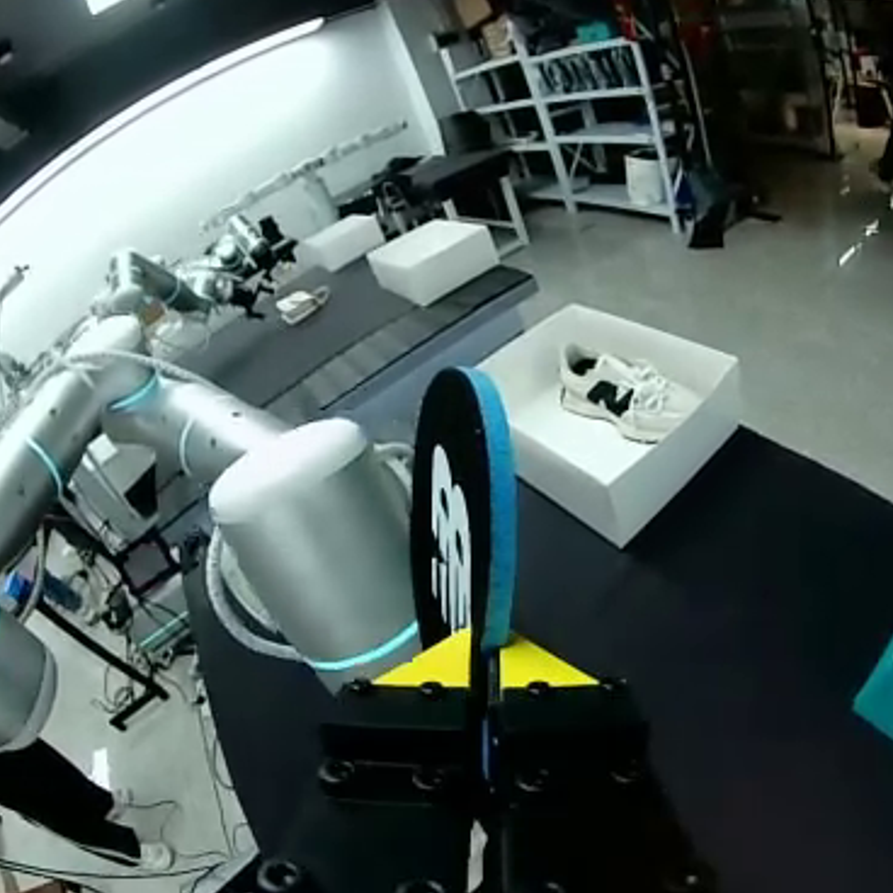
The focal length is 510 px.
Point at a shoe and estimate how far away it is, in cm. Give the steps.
Position in the image: (605, 387)
Edges: (609, 419), (636, 362)
Span in pixels = sqrt((636 - 609)^2 + (419 - 362)^2) = 63 px
Actual span ≈ 10.8 cm
Distance from the camera = focal length * actual span / span in pixels = 510 * 10.8 / 63 = 87.4 cm
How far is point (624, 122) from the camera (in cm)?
338.5
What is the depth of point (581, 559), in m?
0.70
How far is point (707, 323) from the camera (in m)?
2.34
